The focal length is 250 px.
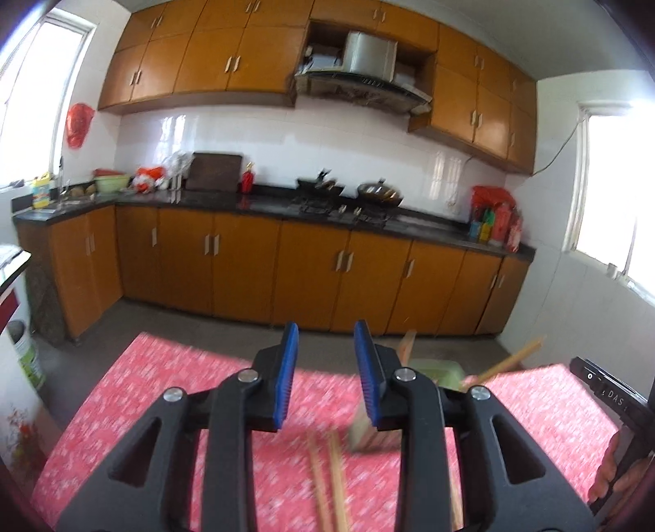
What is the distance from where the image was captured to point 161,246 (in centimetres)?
129.9

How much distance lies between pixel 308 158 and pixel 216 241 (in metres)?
0.923

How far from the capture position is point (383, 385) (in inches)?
2.90

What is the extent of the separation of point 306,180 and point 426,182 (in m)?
1.040

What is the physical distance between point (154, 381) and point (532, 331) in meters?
2.242

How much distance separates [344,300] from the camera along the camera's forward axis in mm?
1526

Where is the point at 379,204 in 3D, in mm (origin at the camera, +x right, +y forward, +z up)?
(334, 1548, 403)

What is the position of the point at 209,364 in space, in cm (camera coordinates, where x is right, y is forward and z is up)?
(-21.9, 40.9, -18.2)

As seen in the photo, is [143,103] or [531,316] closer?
[143,103]

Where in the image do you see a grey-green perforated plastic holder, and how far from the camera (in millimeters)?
[436, 370], 307 millimeters

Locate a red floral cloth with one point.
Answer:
(161, 385)

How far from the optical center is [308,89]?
4.643ft

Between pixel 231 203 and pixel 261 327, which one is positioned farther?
pixel 261 327

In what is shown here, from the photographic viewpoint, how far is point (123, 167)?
1575 mm

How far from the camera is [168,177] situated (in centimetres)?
159.1

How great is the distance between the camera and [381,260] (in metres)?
1.452

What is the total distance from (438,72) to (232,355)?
2258 mm

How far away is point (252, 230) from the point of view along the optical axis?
52.14 inches

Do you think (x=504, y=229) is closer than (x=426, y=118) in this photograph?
No
